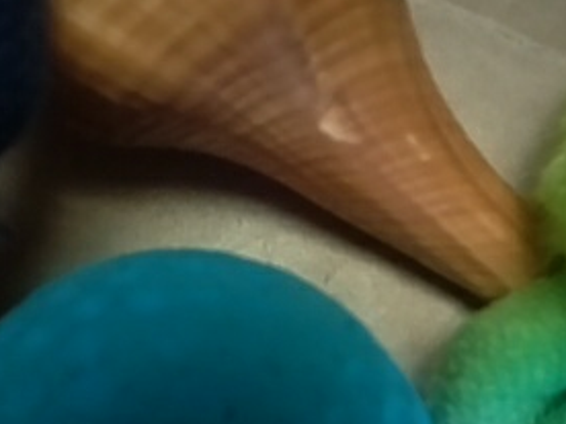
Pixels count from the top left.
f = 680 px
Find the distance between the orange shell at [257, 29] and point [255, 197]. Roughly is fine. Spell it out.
Two centimetres

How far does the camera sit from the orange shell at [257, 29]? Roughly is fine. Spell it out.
Five centimetres

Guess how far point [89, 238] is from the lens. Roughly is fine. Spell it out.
Six centimetres

